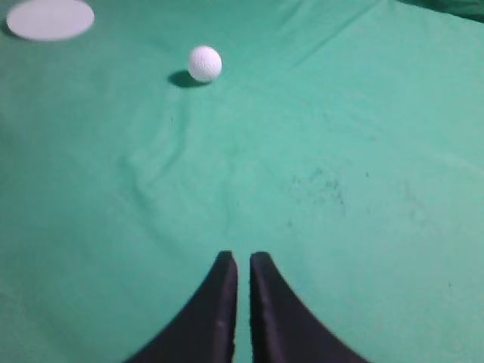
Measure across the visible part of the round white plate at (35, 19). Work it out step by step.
Physical span ≈ 12.3 cm
Edges: (7, 20), (93, 20)
Apparent span = 93 − 7 = 86 px
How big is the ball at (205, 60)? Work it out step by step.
Physical span ≈ 4.1 cm
Edges: (205, 45), (205, 82)
Apparent span = 82 − 45 = 37 px
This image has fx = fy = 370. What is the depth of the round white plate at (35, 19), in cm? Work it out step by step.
Depth = focal length × physical span ÷ apparent span = 370 × 12.3 ÷ 86 = 52.9 cm
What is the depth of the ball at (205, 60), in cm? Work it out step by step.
Depth = focal length × physical span ÷ apparent span = 370 × 4.1 ÷ 37 = 41.0 cm
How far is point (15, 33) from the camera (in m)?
0.527
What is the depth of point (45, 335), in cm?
23.6
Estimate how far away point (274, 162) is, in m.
0.350
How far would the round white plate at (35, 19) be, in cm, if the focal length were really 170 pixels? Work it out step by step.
Depth = focal length × physical span ÷ apparent span = 170 × 12.3 ÷ 86 = 24.3 cm
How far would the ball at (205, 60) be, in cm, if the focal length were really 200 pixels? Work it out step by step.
Depth = focal length × physical span ÷ apparent span = 200 × 4.1 ÷ 37 = 22.2 cm
